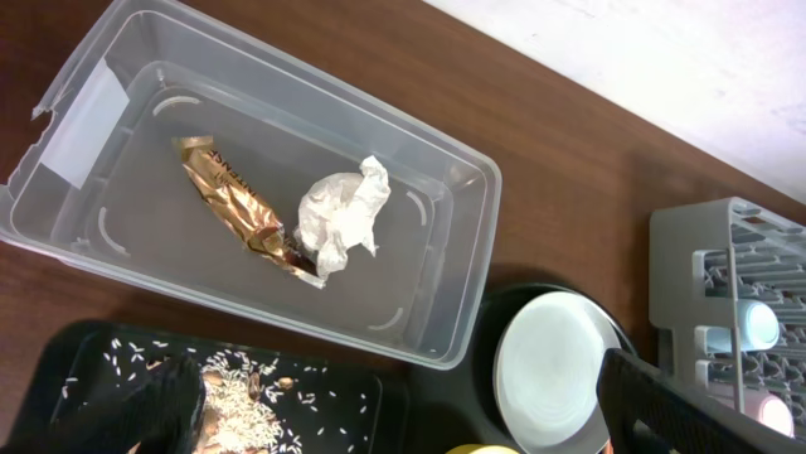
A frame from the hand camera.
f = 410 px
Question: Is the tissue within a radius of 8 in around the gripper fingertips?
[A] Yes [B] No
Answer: [B]

